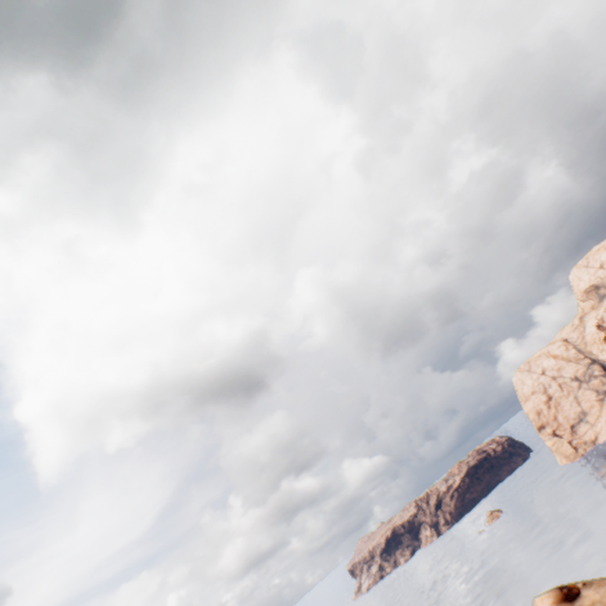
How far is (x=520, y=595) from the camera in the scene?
8059 cm

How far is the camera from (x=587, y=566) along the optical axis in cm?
7282

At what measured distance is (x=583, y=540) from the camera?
82.4 m

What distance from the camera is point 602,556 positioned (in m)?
72.2

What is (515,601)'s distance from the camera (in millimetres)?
80137
